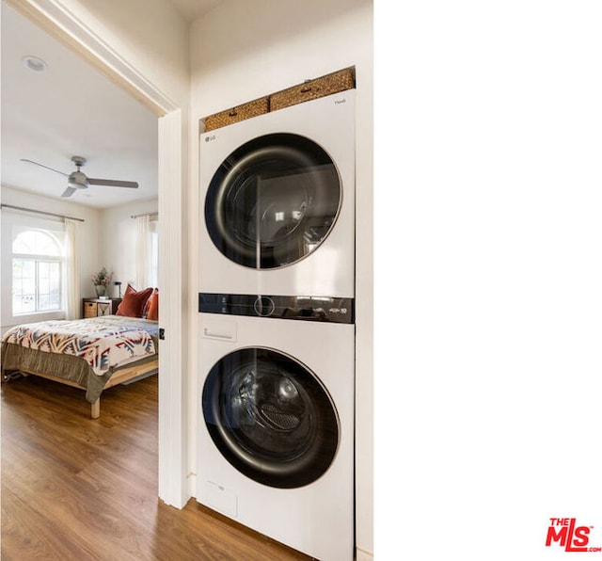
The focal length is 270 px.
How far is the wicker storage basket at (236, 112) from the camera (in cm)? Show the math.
Edges: (202, 126), (270, 103)
True span ≈ 33.4 cm
Span in pixels = √((270 - 202)² + (126 - 103)²) = 72 px
Distance from the camera = focal length · true span / span in pixels = 270 · 33.4 / 72 = 125.2 cm
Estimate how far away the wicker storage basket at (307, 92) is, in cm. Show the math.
Edges: (269, 101), (355, 76)
True span ≈ 36.2 cm
Span in pixels = √((355 - 269)² + (101 - 76)²) = 90 px
Distance from the camera = focal length · true span / span in pixels = 270 · 36.2 / 90 = 108.6 cm
